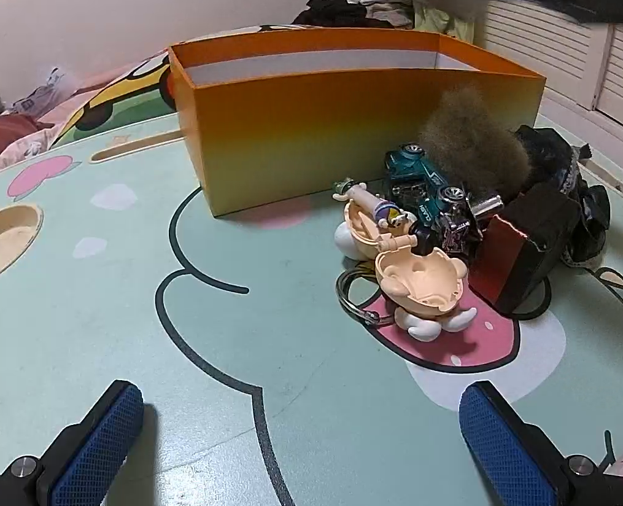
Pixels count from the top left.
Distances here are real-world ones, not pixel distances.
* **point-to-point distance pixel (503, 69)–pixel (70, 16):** 1403 millimetres
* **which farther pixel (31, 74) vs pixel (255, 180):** pixel (31, 74)
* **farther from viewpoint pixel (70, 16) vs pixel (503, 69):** pixel (70, 16)
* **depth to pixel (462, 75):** 177 millimetres
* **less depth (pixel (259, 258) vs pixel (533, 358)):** pixel (533, 358)
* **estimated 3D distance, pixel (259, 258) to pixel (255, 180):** 43 millimetres
